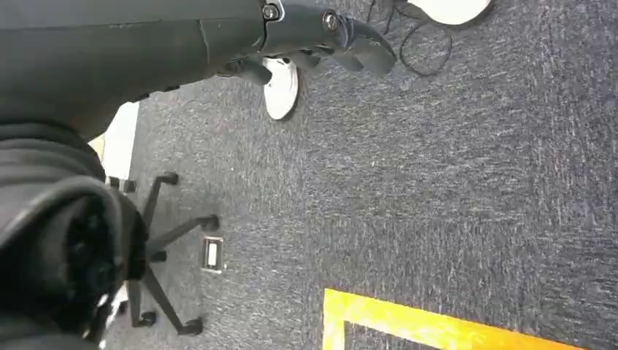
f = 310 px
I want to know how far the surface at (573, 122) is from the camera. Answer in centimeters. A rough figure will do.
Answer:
About 45 cm.
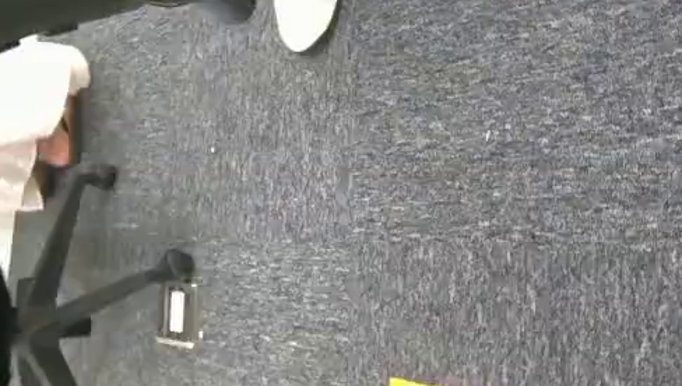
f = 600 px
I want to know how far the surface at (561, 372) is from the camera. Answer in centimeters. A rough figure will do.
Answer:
About 56 cm.
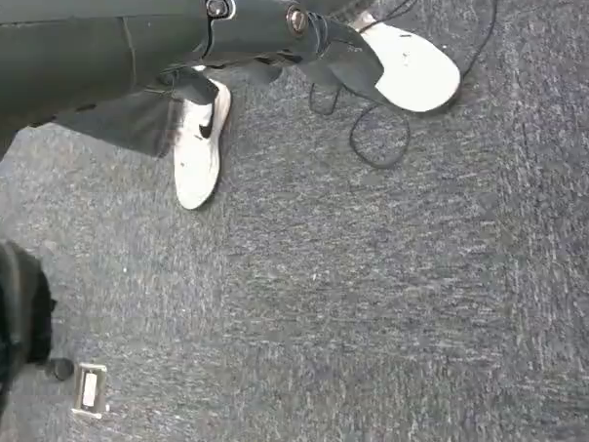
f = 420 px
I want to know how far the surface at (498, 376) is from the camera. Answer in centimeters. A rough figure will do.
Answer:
About 51 cm.
